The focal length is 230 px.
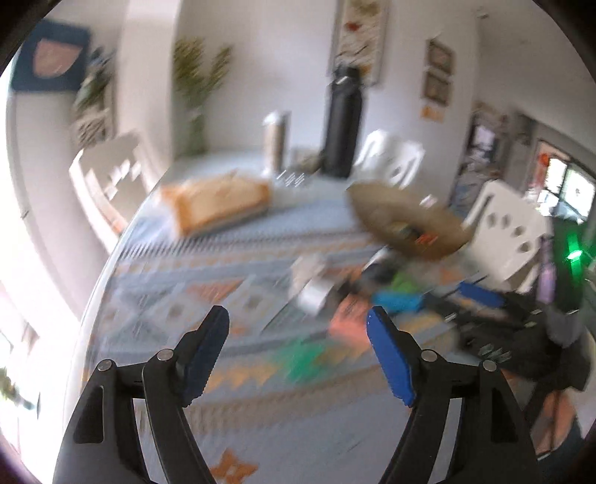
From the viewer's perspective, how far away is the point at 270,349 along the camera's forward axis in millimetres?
223

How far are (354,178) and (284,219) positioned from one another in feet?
1.38

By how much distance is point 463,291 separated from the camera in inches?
7.70

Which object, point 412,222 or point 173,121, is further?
point 173,121

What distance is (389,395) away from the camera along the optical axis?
18.3cm

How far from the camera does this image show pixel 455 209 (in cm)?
168.9

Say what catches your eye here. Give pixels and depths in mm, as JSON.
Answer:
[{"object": "woven bowl", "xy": [406, 220], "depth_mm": 489}, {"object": "patterned tablecloth", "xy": [179, 305], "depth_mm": 251}]

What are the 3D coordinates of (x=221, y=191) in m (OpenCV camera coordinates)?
(-0.124, -0.095, 0.362)

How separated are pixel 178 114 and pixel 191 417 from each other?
0.97 meters

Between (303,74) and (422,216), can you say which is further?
(303,74)

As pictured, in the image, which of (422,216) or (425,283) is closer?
(425,283)

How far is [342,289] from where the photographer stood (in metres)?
0.29

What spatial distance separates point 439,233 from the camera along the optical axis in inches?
17.05

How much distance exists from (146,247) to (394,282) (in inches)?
15.62

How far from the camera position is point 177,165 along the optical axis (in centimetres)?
72.6

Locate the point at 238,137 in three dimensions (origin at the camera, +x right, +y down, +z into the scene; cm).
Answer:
(-25.3, -49.7, 91.4)

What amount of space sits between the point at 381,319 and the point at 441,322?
0.24 m

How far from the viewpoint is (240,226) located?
41.2cm
